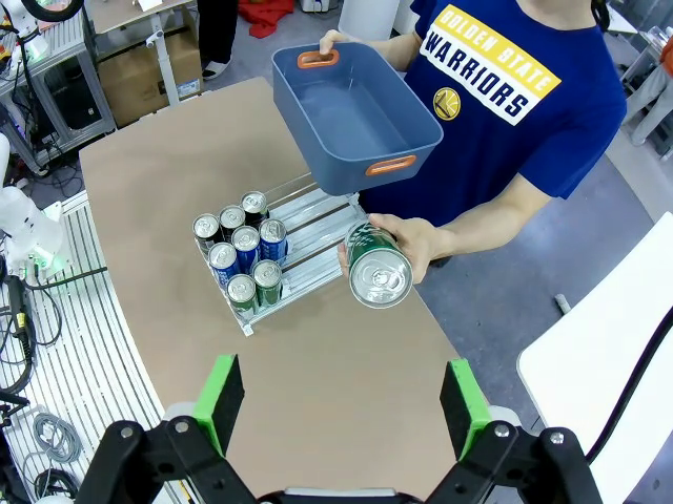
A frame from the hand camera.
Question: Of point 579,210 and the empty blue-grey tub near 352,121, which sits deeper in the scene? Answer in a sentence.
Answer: I think point 579,210.

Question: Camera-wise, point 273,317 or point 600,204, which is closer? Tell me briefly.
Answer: Point 273,317.

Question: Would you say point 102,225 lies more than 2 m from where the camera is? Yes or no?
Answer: No

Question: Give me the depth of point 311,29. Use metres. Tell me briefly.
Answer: Around 2.48 m.

